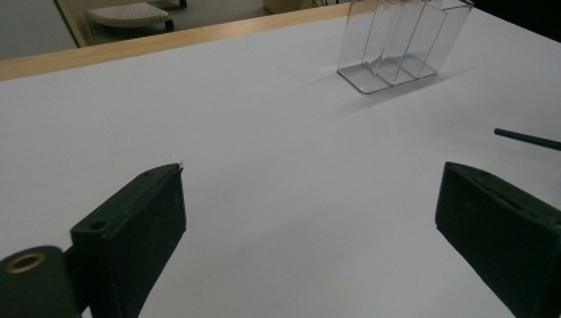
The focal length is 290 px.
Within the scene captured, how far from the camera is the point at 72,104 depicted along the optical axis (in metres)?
0.286

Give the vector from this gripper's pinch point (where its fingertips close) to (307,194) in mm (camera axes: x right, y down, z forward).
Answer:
(11, 21, 113)

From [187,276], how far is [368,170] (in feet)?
0.536

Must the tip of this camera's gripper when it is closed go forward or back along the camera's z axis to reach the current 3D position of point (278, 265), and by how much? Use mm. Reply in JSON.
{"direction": "forward", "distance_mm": 73}

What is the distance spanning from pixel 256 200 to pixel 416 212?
12.3cm

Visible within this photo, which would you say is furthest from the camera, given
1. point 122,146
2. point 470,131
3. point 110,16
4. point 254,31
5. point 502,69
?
point 110,16

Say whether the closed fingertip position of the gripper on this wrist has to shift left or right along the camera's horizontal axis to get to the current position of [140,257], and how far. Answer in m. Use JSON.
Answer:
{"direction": "left", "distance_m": 0.044}

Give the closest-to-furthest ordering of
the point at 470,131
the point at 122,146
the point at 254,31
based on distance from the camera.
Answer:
1. the point at 122,146
2. the point at 470,131
3. the point at 254,31

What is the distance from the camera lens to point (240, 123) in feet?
0.912

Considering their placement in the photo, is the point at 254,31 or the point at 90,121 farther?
the point at 254,31

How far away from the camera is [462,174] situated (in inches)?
3.31

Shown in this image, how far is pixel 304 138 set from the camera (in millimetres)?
269

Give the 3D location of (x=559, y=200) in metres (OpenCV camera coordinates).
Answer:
(0.230, 0.035, 0.234)

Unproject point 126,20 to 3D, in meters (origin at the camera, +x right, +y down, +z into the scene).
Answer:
(-0.808, -0.726, 1.499)

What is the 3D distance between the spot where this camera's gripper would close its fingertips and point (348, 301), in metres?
0.105

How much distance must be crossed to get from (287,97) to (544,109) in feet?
0.959

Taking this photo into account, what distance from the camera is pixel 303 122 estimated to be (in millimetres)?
285

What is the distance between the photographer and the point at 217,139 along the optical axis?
0.860 feet

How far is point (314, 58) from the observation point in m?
0.372

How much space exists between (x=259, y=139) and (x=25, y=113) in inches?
8.92

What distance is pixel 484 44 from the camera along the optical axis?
0.432 m

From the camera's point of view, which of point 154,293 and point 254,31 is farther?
point 254,31

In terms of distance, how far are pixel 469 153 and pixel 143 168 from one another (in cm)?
29.2

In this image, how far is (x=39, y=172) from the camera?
0.226 m

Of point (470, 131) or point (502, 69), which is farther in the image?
point (502, 69)

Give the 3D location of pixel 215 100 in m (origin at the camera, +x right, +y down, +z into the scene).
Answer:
(-0.068, -0.061, 0.302)

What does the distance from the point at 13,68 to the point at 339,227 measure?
430 mm
